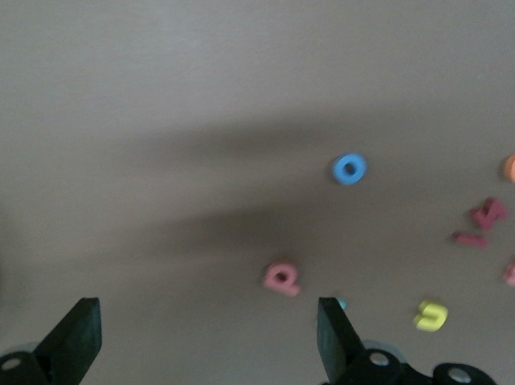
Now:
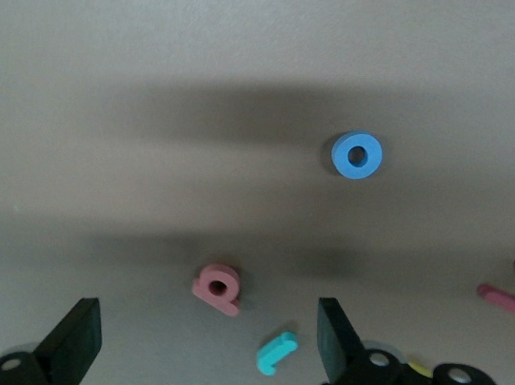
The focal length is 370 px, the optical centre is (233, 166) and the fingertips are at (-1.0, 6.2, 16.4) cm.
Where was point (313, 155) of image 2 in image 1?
[320, 174]
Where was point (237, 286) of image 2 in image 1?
[295, 273]
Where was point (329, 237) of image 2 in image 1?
[344, 226]
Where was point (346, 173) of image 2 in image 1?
[344, 181]
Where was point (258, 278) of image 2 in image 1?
[309, 264]
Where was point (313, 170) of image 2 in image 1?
[323, 184]
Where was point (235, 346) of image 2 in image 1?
[302, 318]
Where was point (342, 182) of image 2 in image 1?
[342, 187]
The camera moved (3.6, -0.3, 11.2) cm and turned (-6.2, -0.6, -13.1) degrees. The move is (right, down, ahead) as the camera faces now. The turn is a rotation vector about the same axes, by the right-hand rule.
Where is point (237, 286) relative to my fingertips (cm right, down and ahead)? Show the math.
In image 1: (295, 273)
Lens distortion: small
Corrected for the turn = (295, 273) rotated by (6.2, 0.6, 13.1) degrees = (277, 243)
Disparity in y = 243 - 286 = -43 px
Pixels from centre = 243 - 166 = 77 px
Depth = (focal length * move down - pixels from centre * move ahead) / disparity = (370 * (-0.3) - 77 * 11.2) / (-43) = (-111 - 862.4) / (-43) = -973.4 / (-43) = 22.6 cm
Right of the camera = (x - centre x) * depth / focal length = (237 - 233) * 22.6 / 370 = 0.2 cm
Down from the camera = (y - centre y) * depth / focal length = (286 - 166) * 22.6 / 370 = 7.3 cm
From the fingertips = (right, down, depth) - fingertips = (0.2, 7.3, 22.6) - (-1.0, 6.2, 16.4) = (1.2, 1.1, 6.2) cm
Is that point where the fingertips would close? no
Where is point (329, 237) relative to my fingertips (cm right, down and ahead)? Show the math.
In image 1: (344, 226)
Lens distortion: small
Corrected for the turn = (344, 226) rotated by (6.2, 0.6, 13.1) degrees = (335, 210)
Disparity in y = 210 - 237 = -27 px
Pixels from centre = 210 - 166 = 44 px
Depth = (focal length * move down - pixels from centre * move ahead) / disparity = (370 * (-0.3) - 44 * 11.2) / (-27) = (-111 - 492.8) / (-27) = -603.8 / (-27) = 22.4 cm
Right of the camera = (x - centre x) * depth / focal length = (329 - 233) * 22.4 / 370 = 5.8 cm
Down from the camera = (y - centre y) * depth / focal length = (237 - 166) * 22.4 / 370 = 4.3 cm
From the fingertips = (right, down, depth) - fingertips = (5.8, 4.3, 22.4) - (-1.0, 6.2, 16.4) = (6.8, -1.9, 6.0) cm
Is that point where the fingertips would close? no
